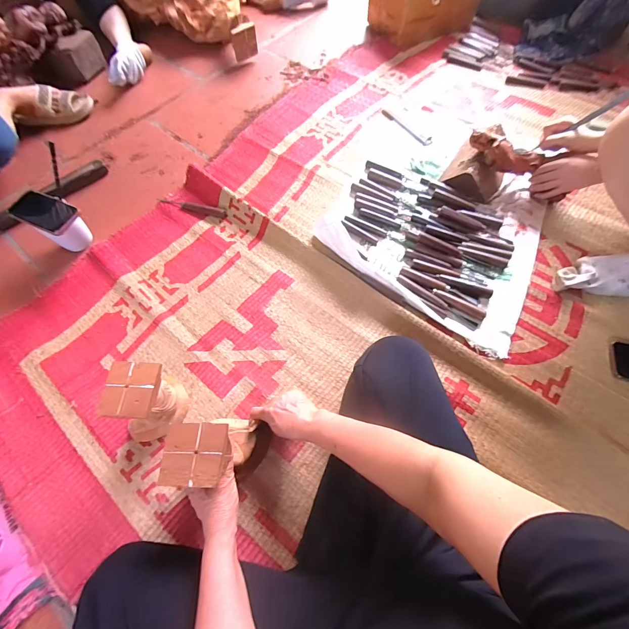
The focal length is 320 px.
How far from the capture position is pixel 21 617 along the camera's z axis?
1.498ft

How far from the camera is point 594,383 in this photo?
59.7 centimetres

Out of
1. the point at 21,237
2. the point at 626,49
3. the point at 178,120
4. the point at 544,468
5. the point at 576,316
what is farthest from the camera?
the point at 626,49

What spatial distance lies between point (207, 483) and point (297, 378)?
10.41 inches

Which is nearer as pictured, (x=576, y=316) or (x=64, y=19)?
(x=576, y=316)

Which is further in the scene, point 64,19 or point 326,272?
point 64,19

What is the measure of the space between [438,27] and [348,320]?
3.580ft

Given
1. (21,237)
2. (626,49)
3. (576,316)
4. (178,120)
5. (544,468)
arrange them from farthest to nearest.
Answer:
(626,49) → (178,120) → (21,237) → (576,316) → (544,468)

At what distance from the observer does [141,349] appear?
25.63 inches

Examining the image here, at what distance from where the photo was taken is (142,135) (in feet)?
3.034

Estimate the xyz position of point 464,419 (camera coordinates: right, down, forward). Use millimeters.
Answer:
(271, 190, 578)

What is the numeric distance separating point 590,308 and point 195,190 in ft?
3.079

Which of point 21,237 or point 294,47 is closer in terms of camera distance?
point 21,237

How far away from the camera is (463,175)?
2.504 feet

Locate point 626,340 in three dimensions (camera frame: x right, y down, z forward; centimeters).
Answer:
(62.2, 5.2, 64.0)

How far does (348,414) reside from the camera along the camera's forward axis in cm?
51.7

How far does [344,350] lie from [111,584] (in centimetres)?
47.7

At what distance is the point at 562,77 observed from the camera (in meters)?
0.963

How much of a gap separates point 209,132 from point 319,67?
44.0 centimetres

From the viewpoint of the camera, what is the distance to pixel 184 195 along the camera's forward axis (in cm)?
81.8

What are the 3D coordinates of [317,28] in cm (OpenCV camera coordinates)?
(1.0, -101.6, 113.9)

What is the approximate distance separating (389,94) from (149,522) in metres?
1.211

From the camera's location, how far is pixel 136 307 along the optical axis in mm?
690
